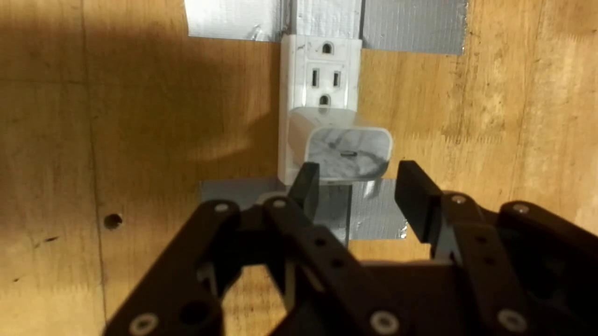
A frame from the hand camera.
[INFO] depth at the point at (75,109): 18.3 cm.
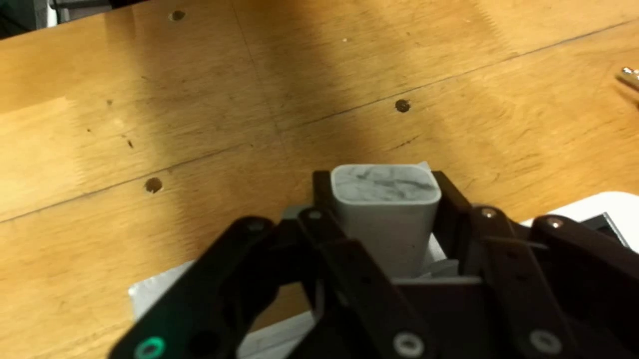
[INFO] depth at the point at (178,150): 22.9 cm.
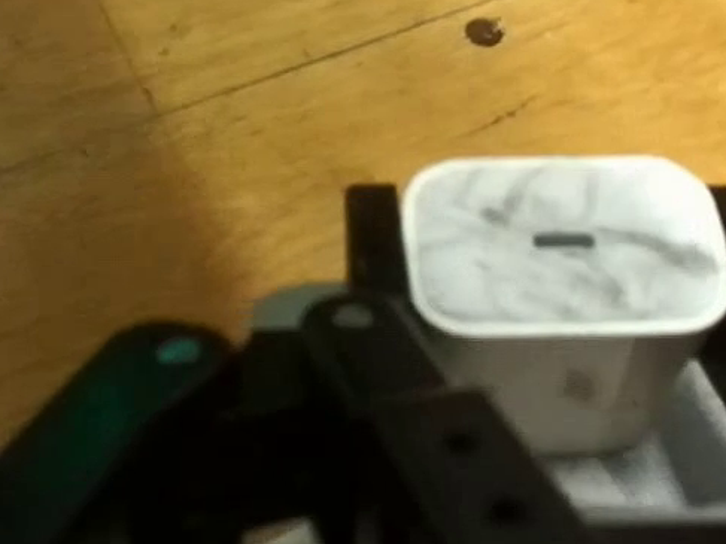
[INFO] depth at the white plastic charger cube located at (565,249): 14.7 cm.
